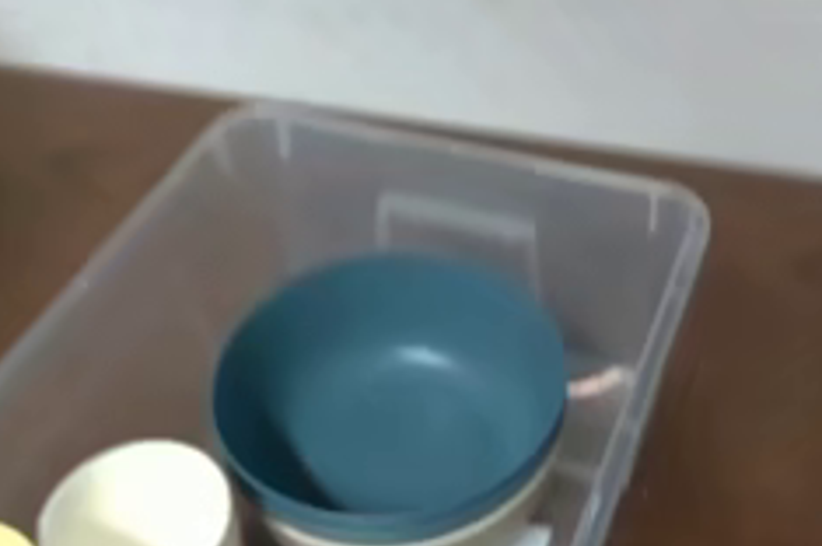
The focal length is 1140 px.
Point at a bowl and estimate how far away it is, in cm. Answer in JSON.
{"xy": [390, 369], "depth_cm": 61.3}
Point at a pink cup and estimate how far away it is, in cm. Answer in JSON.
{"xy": [134, 523], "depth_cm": 47.8}
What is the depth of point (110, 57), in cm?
89.0
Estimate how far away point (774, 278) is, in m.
0.720
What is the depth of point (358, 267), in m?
0.593
